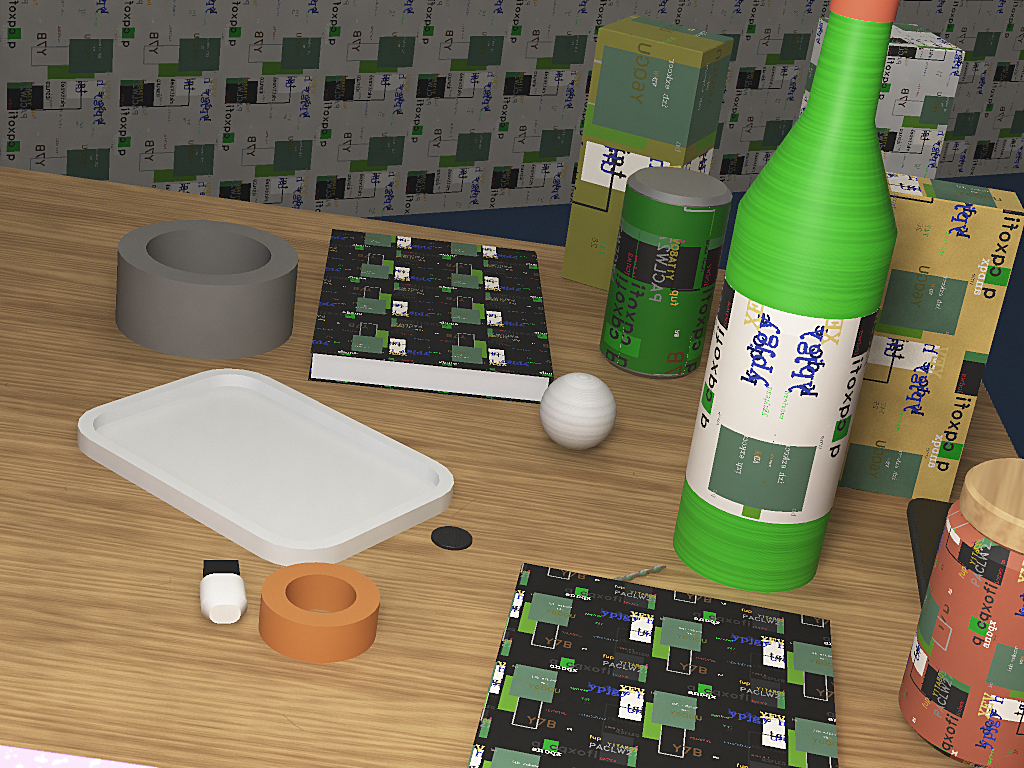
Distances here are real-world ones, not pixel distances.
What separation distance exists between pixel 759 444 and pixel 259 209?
0.562 meters

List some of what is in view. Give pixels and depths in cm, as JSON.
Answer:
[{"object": "can", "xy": [664, 272], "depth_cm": 103.4}]

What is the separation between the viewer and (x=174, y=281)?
98.8cm

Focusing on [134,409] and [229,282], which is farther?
[229,282]

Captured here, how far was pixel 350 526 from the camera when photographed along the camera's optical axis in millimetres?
847

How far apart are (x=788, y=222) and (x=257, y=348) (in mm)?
379

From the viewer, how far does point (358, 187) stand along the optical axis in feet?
13.182

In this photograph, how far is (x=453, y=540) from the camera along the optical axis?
0.850 metres

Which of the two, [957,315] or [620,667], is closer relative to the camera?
[620,667]

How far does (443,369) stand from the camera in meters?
1.003

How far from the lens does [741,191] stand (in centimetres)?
464.8

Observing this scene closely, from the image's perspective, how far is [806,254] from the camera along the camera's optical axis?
30.41 inches

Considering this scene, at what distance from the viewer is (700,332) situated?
106.5 centimetres

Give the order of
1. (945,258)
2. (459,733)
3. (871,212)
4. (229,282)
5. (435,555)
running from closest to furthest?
(459,733)
(871,212)
(435,555)
(945,258)
(229,282)

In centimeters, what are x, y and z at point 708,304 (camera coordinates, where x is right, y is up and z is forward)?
(12.4, 5.0, 106.1)

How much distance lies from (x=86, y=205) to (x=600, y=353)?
1.310ft

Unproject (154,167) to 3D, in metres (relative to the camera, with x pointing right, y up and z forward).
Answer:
(-0.790, 0.478, 3.729)

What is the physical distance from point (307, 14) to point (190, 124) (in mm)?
358
